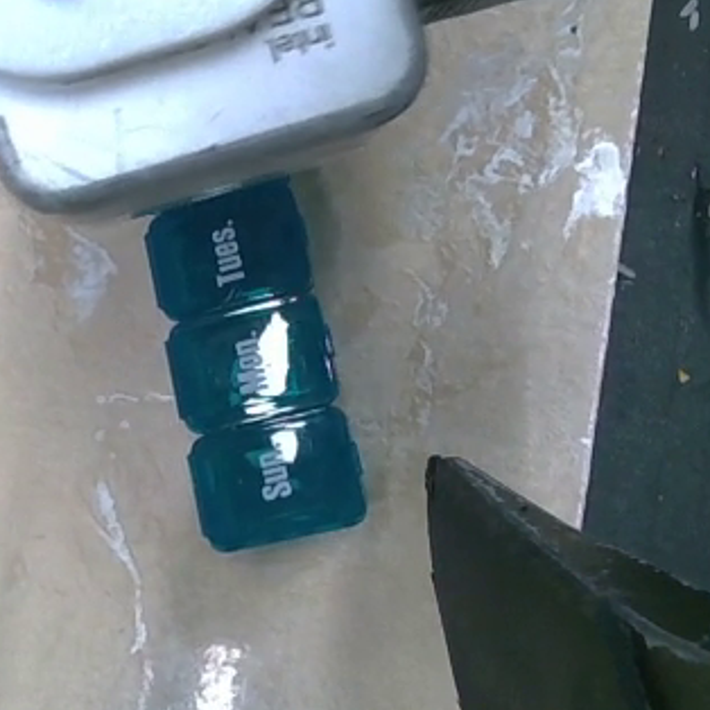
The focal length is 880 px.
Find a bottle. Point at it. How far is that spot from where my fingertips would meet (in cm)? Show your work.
Where the fingertips would meet: at (180, 476), depth ≈ 14.8 cm
Bottle: at (252, 358), depth ≈ 21.2 cm
Forward = object depth - fingertip depth = 21.2 - 14.8 = 6.4 cm
Right of the fingertips ≈ 1.4 cm
Down from the fingertips ≈ -1.8 cm
Distance = √(forward² + right² + down²) = √(6.4² + 1.4² + (-1.8)²) = 6.8 cm
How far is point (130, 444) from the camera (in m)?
0.24
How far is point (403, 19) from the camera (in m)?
0.08
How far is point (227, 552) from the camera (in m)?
0.23
